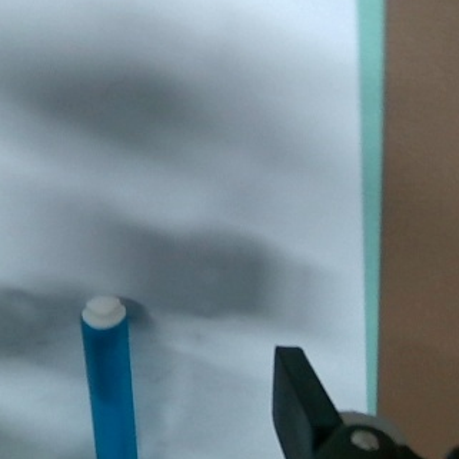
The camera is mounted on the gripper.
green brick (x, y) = no green brick in view
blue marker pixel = 110,405
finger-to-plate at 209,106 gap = not in view
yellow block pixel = not in frame
